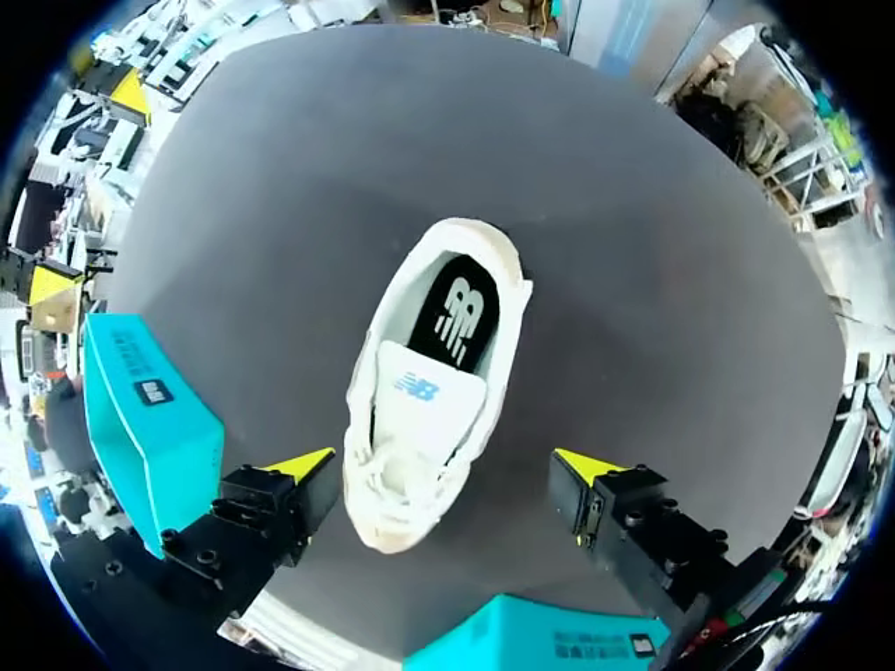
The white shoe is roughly 90 millimeters across.
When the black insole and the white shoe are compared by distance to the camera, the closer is the white shoe.
